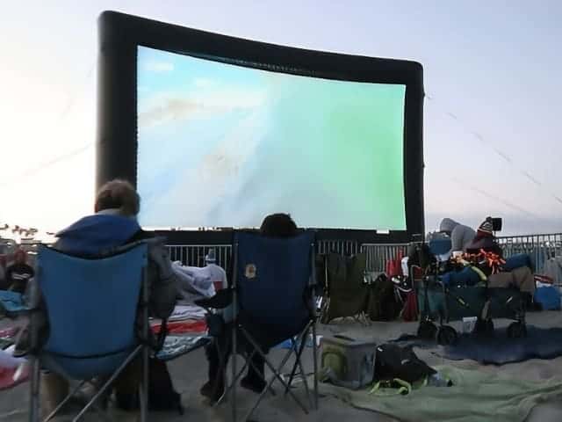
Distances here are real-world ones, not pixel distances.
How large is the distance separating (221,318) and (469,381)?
4.28 ft

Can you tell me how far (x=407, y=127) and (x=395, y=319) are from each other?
5.37 meters

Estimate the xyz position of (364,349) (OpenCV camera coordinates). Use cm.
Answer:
(41, 67, 279)

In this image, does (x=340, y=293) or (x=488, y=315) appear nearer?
(x=488, y=315)

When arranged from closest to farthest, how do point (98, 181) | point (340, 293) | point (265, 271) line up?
point (265, 271) → point (340, 293) → point (98, 181)

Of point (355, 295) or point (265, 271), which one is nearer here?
point (265, 271)

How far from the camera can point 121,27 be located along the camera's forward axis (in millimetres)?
8016

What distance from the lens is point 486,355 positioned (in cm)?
353

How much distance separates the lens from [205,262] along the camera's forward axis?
823 cm

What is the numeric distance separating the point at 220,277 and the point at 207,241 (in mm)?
3132

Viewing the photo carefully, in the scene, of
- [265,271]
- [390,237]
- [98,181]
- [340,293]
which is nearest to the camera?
[265,271]

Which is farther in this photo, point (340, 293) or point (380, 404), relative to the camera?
point (340, 293)

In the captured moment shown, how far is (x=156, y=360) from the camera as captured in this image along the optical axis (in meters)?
2.36

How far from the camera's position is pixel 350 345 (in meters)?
2.80

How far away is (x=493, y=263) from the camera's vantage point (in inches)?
180

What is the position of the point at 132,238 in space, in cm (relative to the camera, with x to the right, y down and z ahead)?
(-56, 10, 215)

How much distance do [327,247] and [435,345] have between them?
5169 millimetres

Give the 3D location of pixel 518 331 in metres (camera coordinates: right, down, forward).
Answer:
(1.74, 0.88, 4.21)

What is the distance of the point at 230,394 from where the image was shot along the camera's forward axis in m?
2.44

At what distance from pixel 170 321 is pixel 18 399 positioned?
222cm

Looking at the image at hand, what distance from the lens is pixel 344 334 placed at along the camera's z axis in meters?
4.52

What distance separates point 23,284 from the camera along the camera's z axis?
18.5 feet

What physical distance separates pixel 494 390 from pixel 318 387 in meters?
0.81
